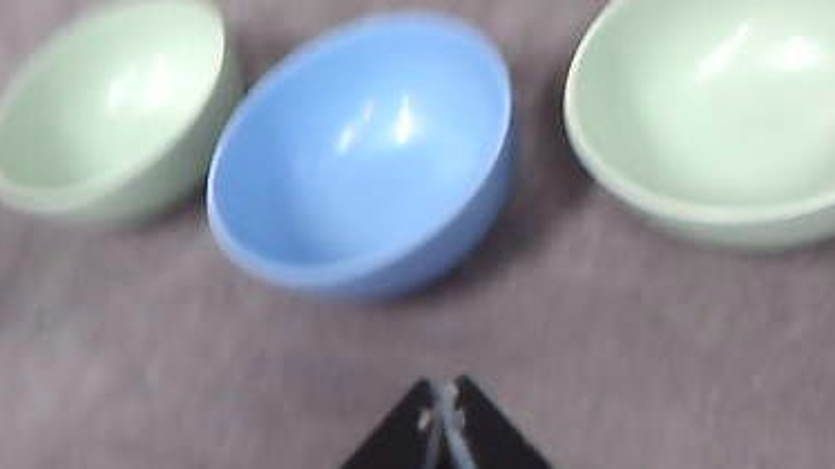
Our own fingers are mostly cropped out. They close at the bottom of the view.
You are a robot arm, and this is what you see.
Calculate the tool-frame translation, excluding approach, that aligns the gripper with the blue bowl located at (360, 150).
left 0.039 m, down 0.071 m
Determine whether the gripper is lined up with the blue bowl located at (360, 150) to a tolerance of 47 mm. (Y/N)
N
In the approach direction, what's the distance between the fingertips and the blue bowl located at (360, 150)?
0.343 m
